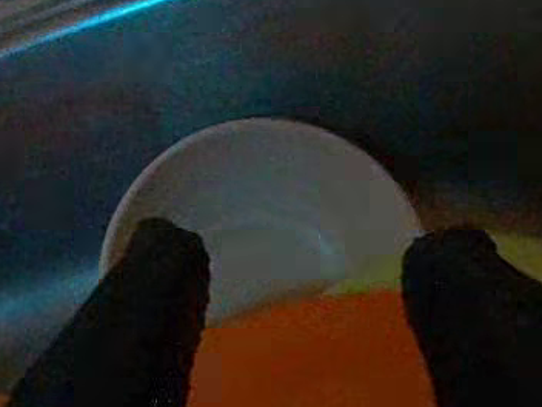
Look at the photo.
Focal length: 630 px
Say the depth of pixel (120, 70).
Roughly 32.7 centimeters
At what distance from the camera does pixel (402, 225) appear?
Roughly 31.1 centimeters
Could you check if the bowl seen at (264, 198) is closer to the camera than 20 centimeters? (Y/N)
N
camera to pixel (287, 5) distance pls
Roughly 30.8 centimeters
